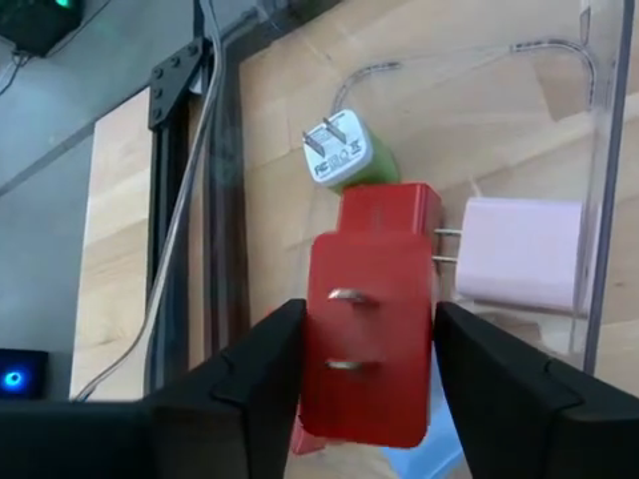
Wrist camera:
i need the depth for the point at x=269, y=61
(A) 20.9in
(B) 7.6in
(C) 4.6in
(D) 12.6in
D
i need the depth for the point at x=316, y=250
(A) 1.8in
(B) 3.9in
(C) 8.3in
B
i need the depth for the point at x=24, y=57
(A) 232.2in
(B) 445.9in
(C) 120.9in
C
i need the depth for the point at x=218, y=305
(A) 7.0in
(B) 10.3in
B
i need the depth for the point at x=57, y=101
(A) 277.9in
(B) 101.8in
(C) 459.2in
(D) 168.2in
B
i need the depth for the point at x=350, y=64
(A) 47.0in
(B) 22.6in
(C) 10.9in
C
